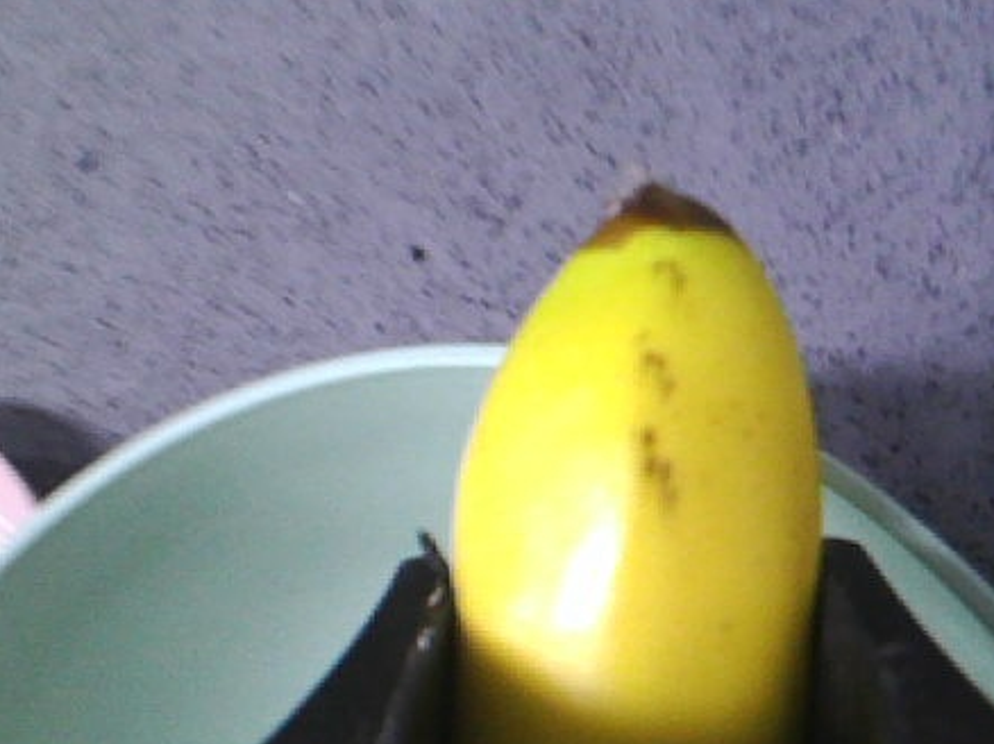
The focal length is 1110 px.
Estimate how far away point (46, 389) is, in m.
0.323
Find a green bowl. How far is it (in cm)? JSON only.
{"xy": [198, 577], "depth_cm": 19.3}
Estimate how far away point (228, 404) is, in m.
0.175
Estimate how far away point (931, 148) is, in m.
0.263
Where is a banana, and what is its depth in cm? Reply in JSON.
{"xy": [636, 509], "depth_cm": 8.9}
